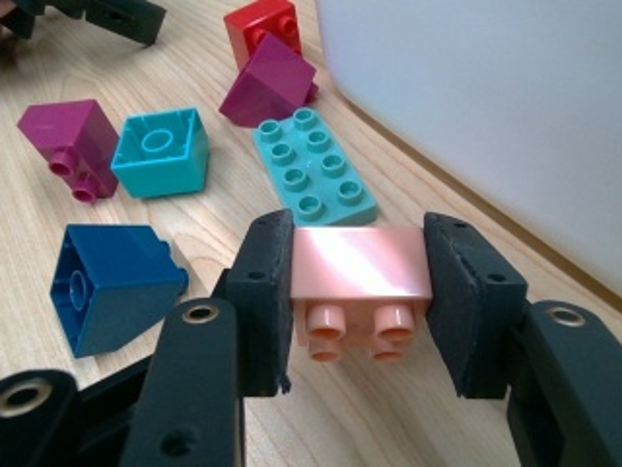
> width check, the dark blue block seen at (119, 283) vs 30mm: is it wider
Answer yes or no.
yes
> Estimate depth: the teal block seen at (319, 187). [mm] A rough figure will do. Tell me briefly.
The distance between the lens and the teal block seen at (319, 187) is 165mm.
> 80mm wide hole, the magenta block seen at (70, 133) pass or not
Answer yes or no.
yes
